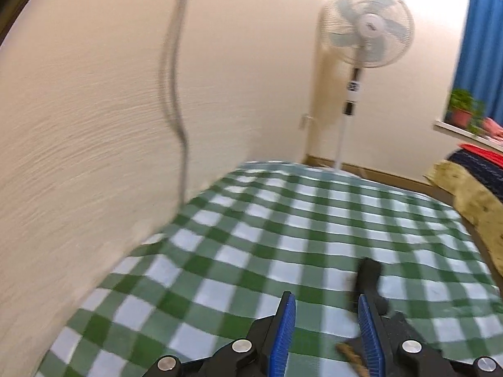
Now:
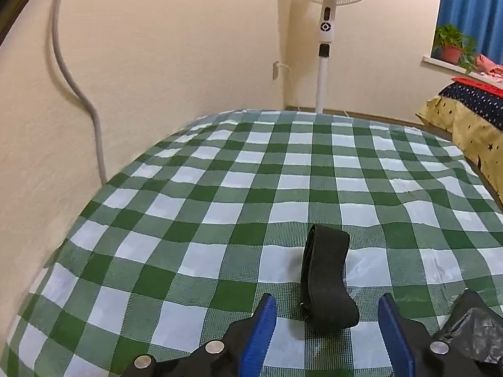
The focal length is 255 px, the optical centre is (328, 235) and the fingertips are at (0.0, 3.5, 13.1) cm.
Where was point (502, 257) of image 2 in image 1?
[479, 289]
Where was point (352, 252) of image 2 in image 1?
[381, 277]
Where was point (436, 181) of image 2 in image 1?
[437, 237]
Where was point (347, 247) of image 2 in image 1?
[378, 274]
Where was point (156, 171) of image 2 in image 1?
[232, 203]
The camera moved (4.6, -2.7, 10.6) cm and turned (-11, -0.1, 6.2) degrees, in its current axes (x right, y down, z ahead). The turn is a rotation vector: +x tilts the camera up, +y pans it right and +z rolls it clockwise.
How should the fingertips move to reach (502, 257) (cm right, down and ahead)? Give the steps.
In image 1: (479, 289)
Lens distortion: too large to triangulate
Depth ≈ 19.1 cm
Right of the camera ≈ 15.9 cm
Down from the camera ≈ 2.0 cm
From the fingertips = (right, down, depth) - fingertips = (15.9, 2.0, 19.1) - (0.0, 3.5, 13.1) = (15.9, -1.5, 6.0) cm
Would closing now pinch that exact spot? no
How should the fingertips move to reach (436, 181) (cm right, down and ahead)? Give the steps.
In image 1: (437, 237)
Lens distortion: small
With the camera's turn undone = (437, 237) rotated by (11, 0.1, -6.2) degrees = (437, 175)
Disparity in y = 175 - 181 = -6 px, too small to triangulate
Depth ≈ 27.4 cm
Right of the camera ≈ 12.7 cm
Down from the camera ≈ -6.4 cm
From the fingertips = (right, down, depth) - fingertips = (12.7, -6.4, 27.4) - (0.0, 3.5, 13.1) = (12.7, -9.9, 14.3) cm
Would closing now pinch that exact spot? no
